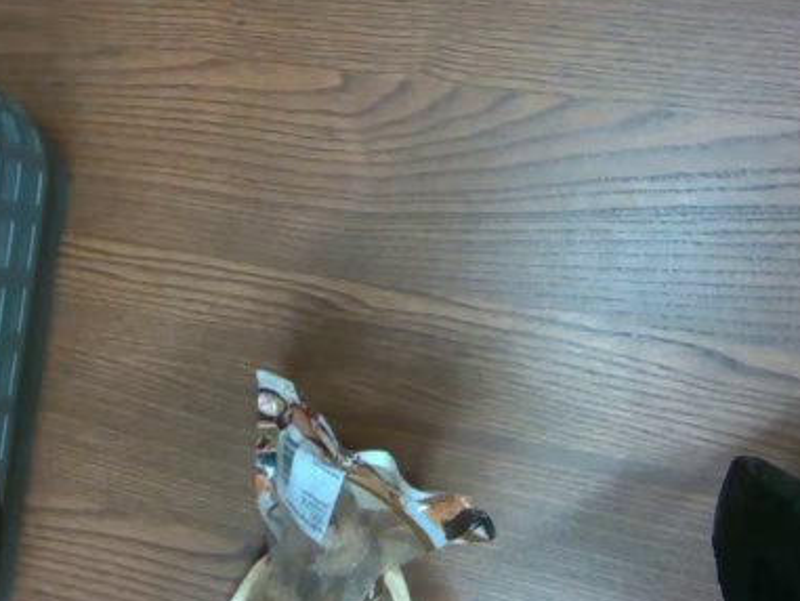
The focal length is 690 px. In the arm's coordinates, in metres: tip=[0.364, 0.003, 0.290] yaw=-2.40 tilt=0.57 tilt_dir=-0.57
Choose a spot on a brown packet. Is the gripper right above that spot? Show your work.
Brown packet: at (351, 522)
Spot straight below the gripper: (431, 361)
Offset right in the image: about -0.033 m
Offset up in the image: about -0.067 m
Image right, in the arm's axes = (cos(yaw), sin(yaw)) = (cos(-2.40), sin(-2.40)) = (-0.737, -0.675)
Image up, in the arm's axes = (-sin(yaw), cos(yaw)) = (0.675, -0.737)
Move = offset right * image right + offset up * image up = -0.033 * (-0.737, -0.675) + (-0.067) * (0.675, -0.737) = (-0.021, 0.072) m
Target = tip + move = (0.364, 0.003) + (-0.021, 0.072) = (0.343, 0.075) m
Length of the move = sqrt((-0.021)^2 + 0.072^2) = 0.075 m
Lined up (within 0.02 m)? 0.075 >= 0.02, so no
